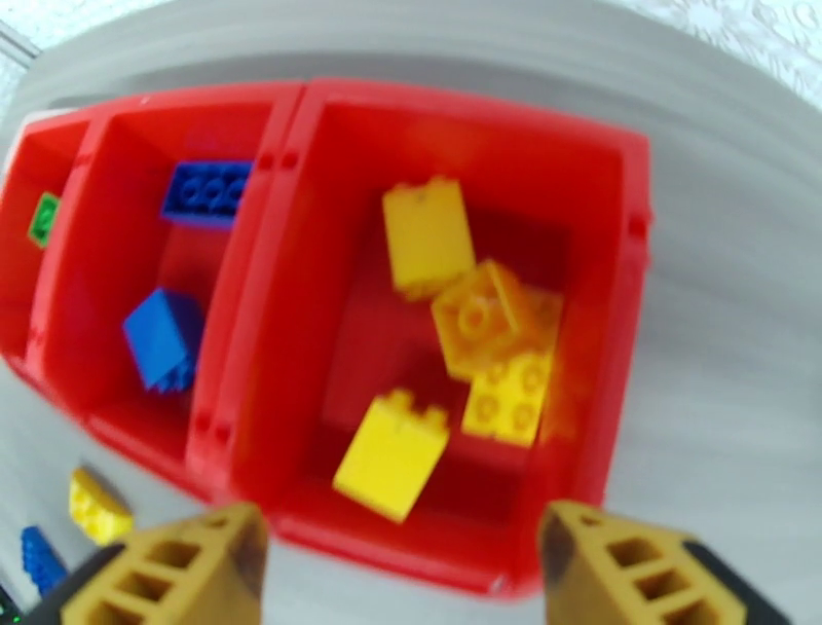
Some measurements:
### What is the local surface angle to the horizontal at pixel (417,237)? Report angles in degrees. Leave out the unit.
1

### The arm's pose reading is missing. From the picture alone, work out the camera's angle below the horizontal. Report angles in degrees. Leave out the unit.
79

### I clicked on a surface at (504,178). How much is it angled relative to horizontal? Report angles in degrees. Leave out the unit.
88

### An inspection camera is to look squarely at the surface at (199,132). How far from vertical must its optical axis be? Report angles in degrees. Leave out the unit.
88

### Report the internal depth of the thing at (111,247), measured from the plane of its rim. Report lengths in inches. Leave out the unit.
3.0

